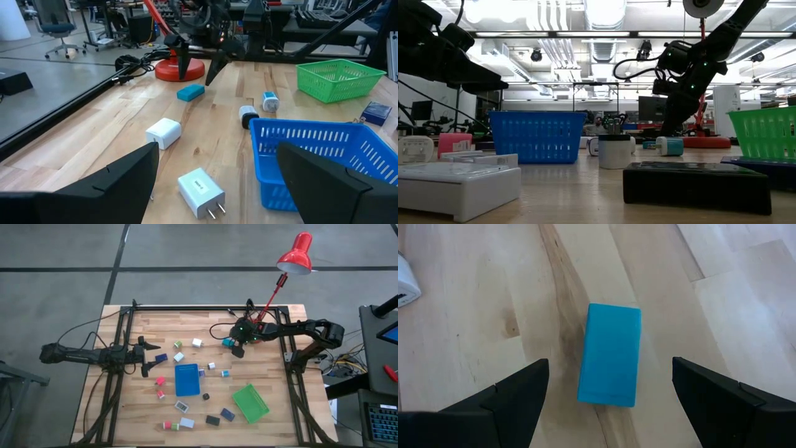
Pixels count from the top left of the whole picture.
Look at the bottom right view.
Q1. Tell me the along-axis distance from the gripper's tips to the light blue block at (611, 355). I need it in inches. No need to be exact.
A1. 1 inch

